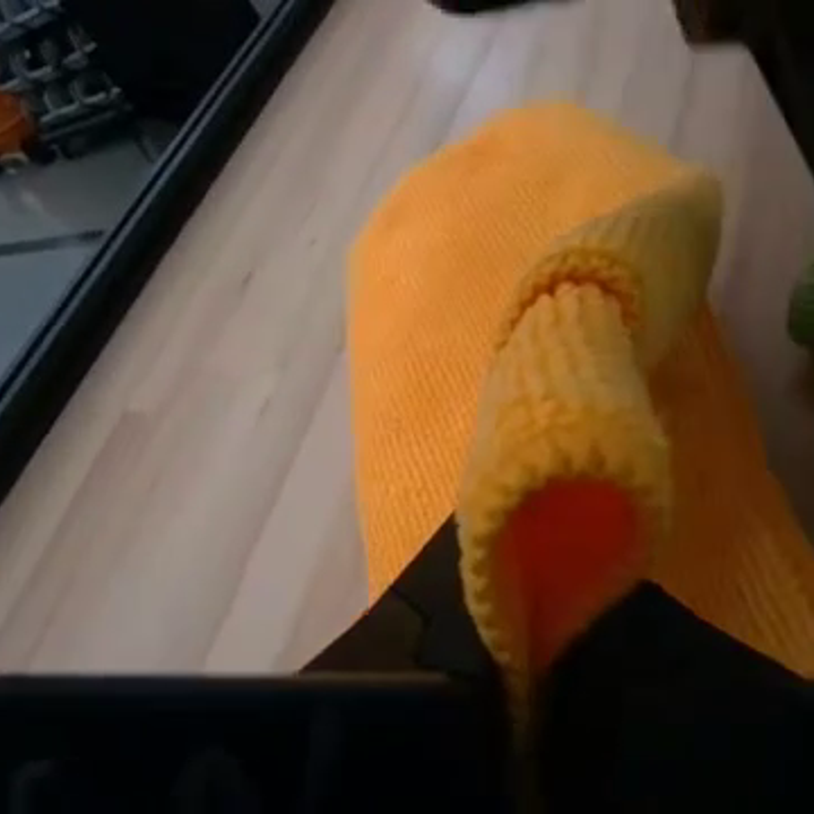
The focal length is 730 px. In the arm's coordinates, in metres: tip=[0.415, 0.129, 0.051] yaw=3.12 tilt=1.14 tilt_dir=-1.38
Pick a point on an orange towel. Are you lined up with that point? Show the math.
Orange towel: at (577, 430)
Spot straight below the gripper: (610, 678)
Error right in the image ≈ 0.020 m, ignoring height (the point only appears left of the landing spot because of the viewpoint)
Error up in the image ≈ -0.019 m, ignoring height (the point only appears above the landing spot because of the viewpoint)
Image right, in the arm's axes = (cos(yaw), sin(yaw)) = (cos(3.12), sin(3.12)) = (-1.000, 0.022)
Image up, in the arm's axes = (-sin(yaw), cos(yaw)) = (-0.022, -1.000)
Move = error right × image right + error up × image up = 0.020 × (-1.000, 0.022) + (-0.019) × (-0.022, -1.000) = (-0.020, 0.019) m
Goal = tip + move = (0.415, 0.129) + (-0.020, 0.019) = (0.395, 0.148) m
Length of the move = √((-0.020)² + 0.019²) = 0.028 m
Lined up (within 0.02 m)? 0.028 ≥ 0.02, so no
